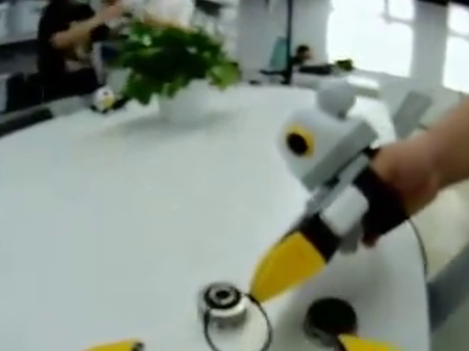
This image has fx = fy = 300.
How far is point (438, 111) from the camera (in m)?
3.88
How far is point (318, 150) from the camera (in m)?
0.23
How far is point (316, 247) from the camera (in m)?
0.18
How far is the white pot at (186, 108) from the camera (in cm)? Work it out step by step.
Actual size ≈ 14.8 cm
Edge pixels: (163, 118), (210, 95)
Size in pixels = √((210 − 163)² + (118 − 95)²) = 52 px
Distance = focal length × actual size / size in pixels = 300 × 14.8 / 52 = 85.4 cm
